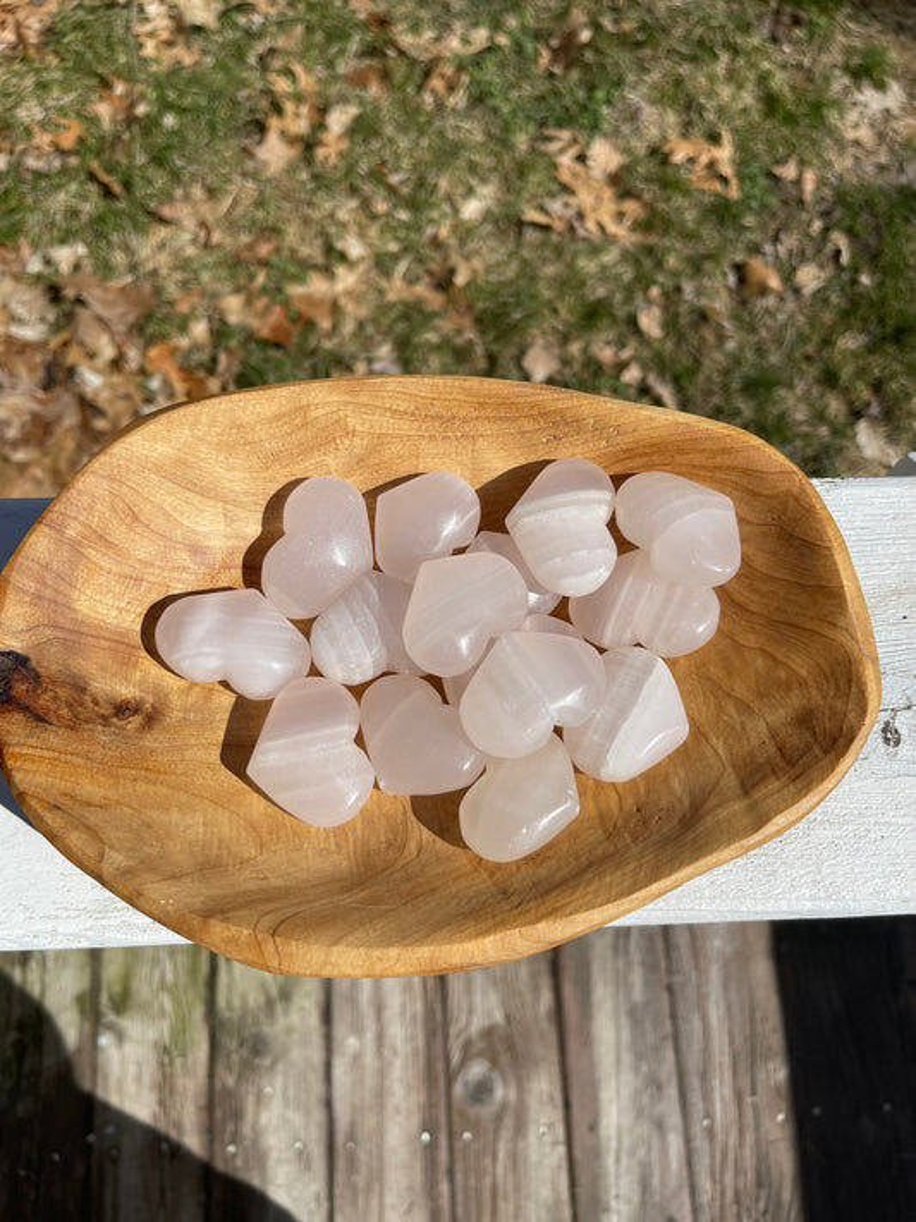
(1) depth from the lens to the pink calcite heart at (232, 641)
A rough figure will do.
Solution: Around 17 in
